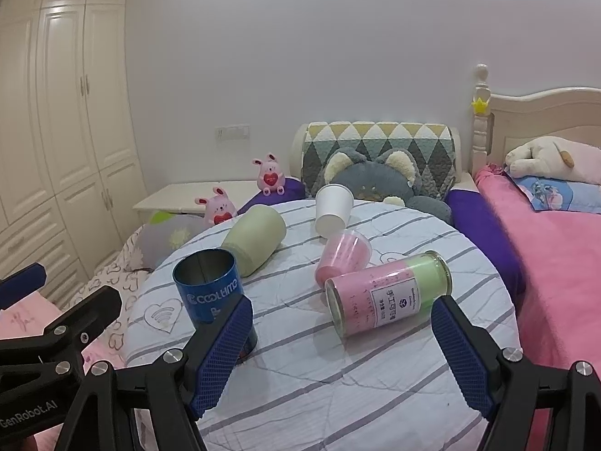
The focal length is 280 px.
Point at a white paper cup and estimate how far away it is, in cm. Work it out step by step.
Pixel: (334, 200)
Edge pixels: (315, 210), (350, 211)
Apparent span = √((350 − 315)² + (211 − 210)²) = 35 px
True span ≈ 6.0 cm
Distance from the camera = focal length × true span ÷ apparent span = 280 × 6.0 ÷ 35 = 48.0 cm
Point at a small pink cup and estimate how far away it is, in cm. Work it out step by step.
Pixel: (346, 252)
Edge pixels: (317, 265), (369, 241)
Apparent span = √((369 − 317)² + (265 − 241)²) = 57 px
True span ≈ 7.4 cm
Distance from the camera = focal length × true span ÷ apparent span = 280 × 7.4 ÷ 57 = 36.4 cm
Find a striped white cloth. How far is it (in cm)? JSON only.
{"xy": [321, 419], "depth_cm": 20.5}
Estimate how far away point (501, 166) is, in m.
1.172
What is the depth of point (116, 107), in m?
1.398
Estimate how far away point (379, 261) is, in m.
0.418
